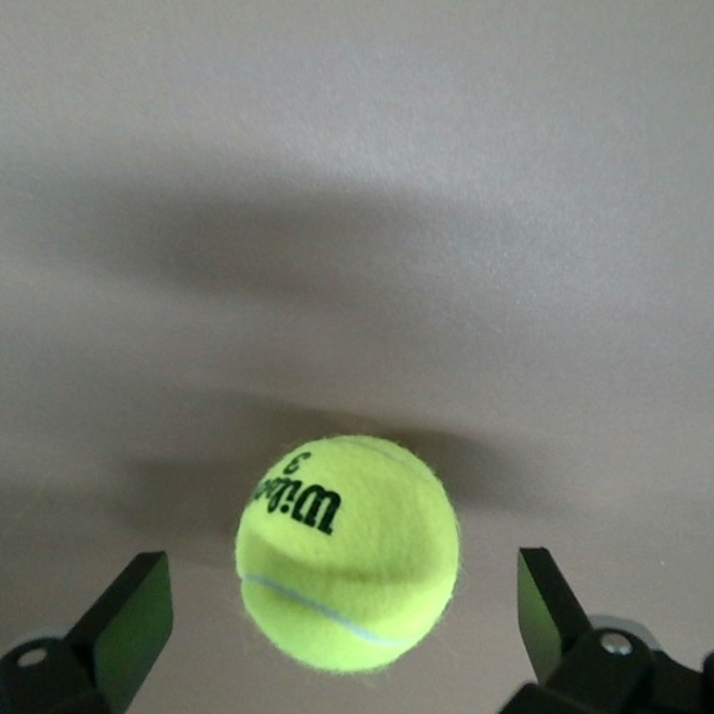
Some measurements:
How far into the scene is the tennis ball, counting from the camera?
15.5 cm
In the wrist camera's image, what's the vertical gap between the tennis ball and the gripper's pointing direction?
up: 1.3 cm
